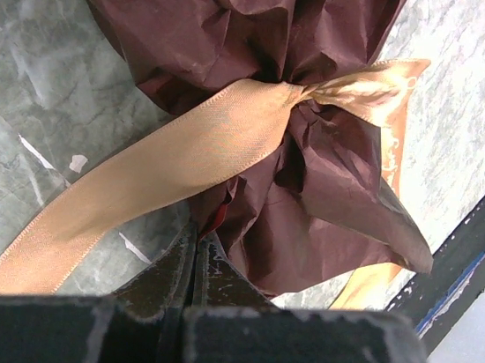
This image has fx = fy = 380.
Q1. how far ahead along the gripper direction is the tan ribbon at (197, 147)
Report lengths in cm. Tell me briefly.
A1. 1.0 cm along the approach axis.

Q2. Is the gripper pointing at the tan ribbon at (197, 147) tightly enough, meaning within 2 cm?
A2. No

